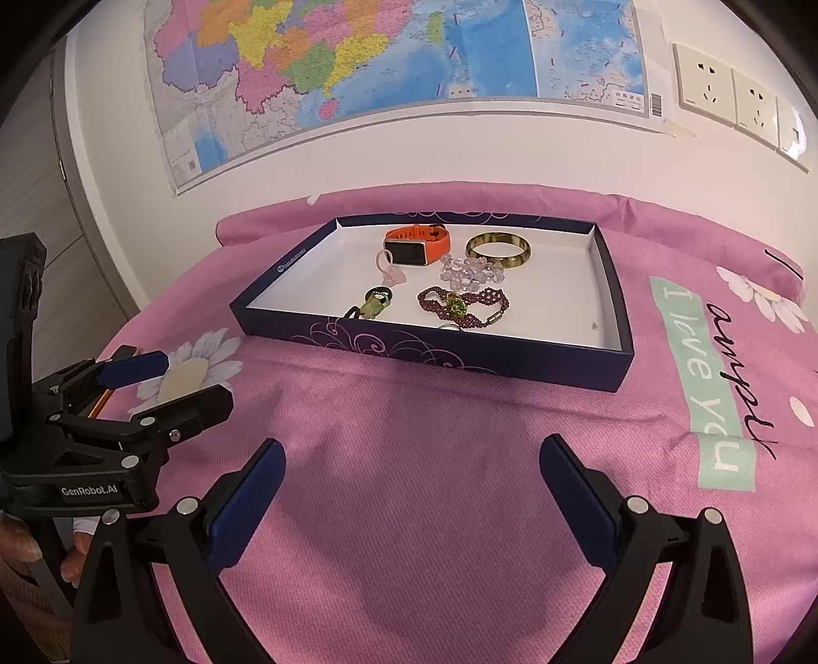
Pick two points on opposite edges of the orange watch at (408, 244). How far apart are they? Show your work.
Actual span: about 6.2 cm
Opposite edges: (383, 244), (450, 244)
Apparent span = 450 - 383 = 67 px
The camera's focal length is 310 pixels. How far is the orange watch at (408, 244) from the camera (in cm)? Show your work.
Depth = focal length * actual span / apparent span = 310 * 6.2 / 67 = 28.7 cm
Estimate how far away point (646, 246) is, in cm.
23.9
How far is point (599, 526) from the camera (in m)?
0.06
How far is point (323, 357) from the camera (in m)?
0.21
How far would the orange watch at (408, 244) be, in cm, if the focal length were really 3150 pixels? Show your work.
Depth = focal length * actual span / apparent span = 3150 * 6.2 / 67 = 291.5 cm
